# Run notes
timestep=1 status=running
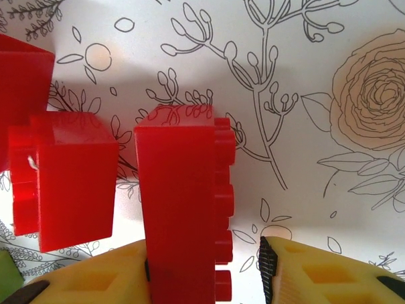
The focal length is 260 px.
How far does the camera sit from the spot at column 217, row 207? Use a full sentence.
Measured from the camera, the spot at column 217, row 207 is 2.7 inches away.
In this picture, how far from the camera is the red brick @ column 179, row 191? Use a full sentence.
The red brick @ column 179, row 191 appears at a camera distance of 2.5 inches.
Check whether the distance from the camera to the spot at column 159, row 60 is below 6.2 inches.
yes
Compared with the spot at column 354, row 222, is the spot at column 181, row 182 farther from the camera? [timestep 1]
no
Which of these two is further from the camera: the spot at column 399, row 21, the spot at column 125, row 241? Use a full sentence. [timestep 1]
Given the spot at column 399, row 21 and the spot at column 125, row 241, the farther one from the lens is the spot at column 125, row 241.
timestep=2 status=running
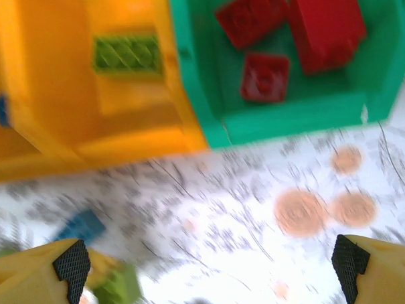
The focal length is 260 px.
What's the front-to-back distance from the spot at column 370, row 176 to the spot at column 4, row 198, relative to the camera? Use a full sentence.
Along the viewing axis, the spot at column 4, row 198 lies beyond the spot at column 370, row 176 by 3.9 inches.
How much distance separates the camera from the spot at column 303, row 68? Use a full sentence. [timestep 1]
The z-distance from the camera to the spot at column 303, row 68 is 3.3 inches.
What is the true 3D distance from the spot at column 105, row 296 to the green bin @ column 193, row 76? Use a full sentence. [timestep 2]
The vector from the spot at column 105, row 296 to the green bin @ column 193, row 76 has a length of 6.6 inches.
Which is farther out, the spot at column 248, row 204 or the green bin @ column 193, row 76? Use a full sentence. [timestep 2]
Of the spot at column 248, row 204 and the green bin @ column 193, row 76, the more remote from the camera is the spot at column 248, row 204.
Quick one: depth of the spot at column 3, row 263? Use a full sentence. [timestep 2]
The spot at column 3, row 263 lies at roughly 2.9 inches from the camera.
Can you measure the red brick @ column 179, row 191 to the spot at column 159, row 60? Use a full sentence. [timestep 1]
A straight line from the red brick @ column 179, row 191 to the spot at column 159, row 60 would be 1.8 inches long.
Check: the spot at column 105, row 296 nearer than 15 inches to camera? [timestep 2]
yes
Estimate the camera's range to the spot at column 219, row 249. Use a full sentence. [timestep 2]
The spot at column 219, row 249 appears at a camera distance of 9.0 inches.
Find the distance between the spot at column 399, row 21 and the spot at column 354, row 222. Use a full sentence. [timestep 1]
The direct distance between the spot at column 399, row 21 and the spot at column 354, row 222 works out to 2.8 inches.
